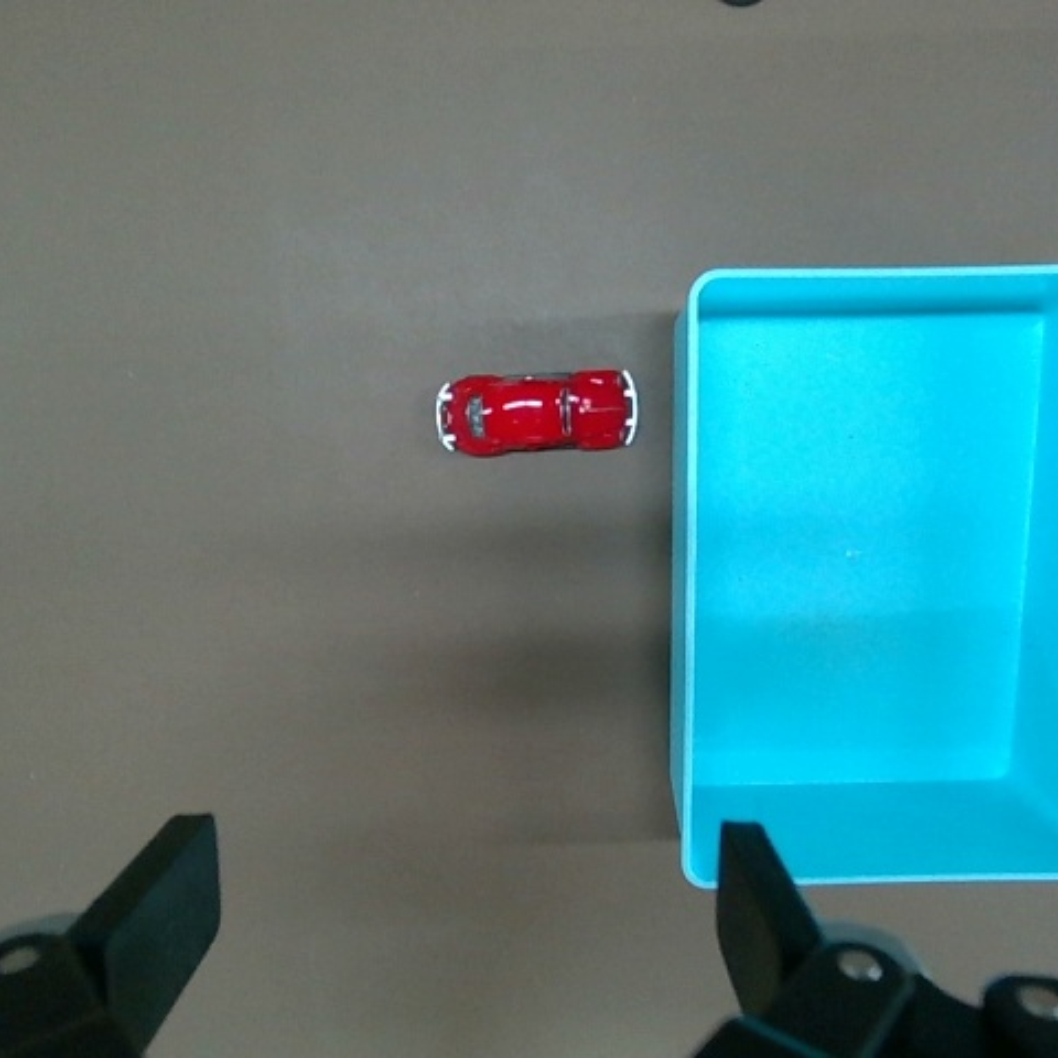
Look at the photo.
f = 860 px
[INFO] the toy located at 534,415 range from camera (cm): 48
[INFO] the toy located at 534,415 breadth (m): 0.04
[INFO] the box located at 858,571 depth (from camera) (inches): 21
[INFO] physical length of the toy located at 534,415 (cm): 12
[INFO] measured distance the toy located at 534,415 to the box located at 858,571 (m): 0.23
